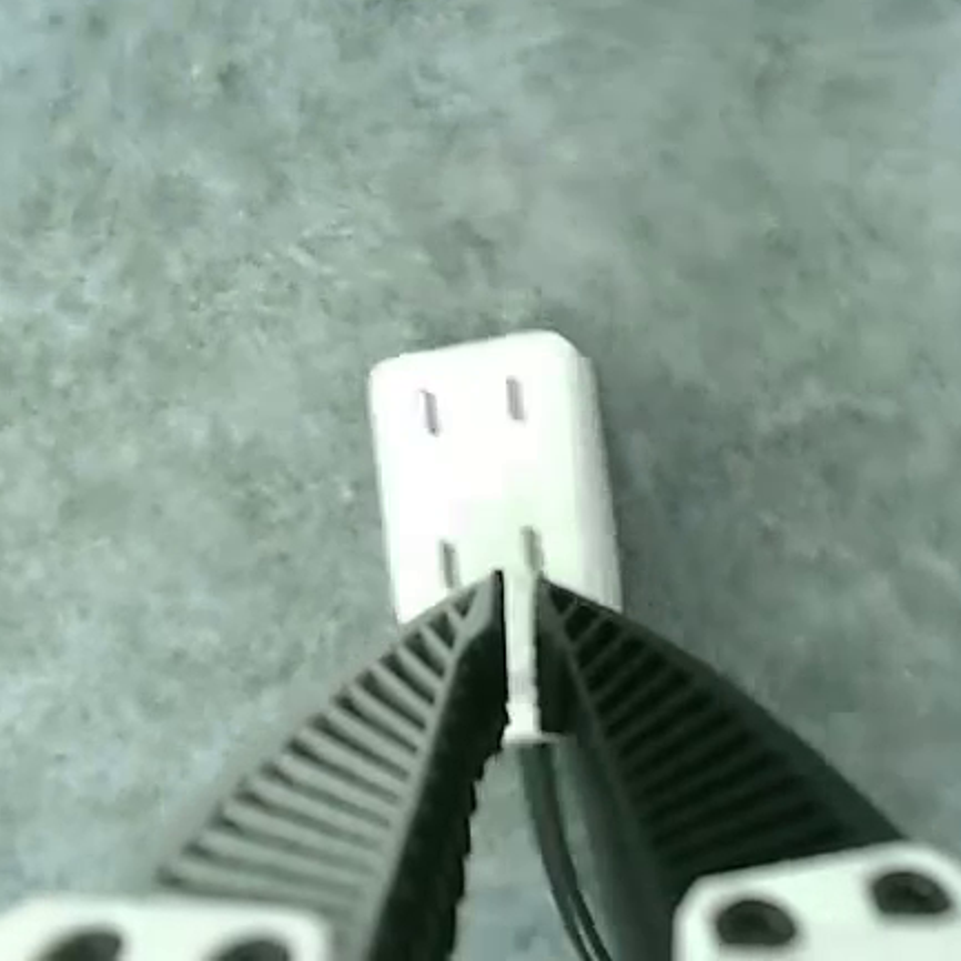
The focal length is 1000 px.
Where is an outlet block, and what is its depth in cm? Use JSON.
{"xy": [484, 462], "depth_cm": 13.3}
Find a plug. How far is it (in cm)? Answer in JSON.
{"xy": [522, 684], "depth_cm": 13.0}
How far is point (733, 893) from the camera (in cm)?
7.4
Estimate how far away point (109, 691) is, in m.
0.155
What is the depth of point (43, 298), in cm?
16.4
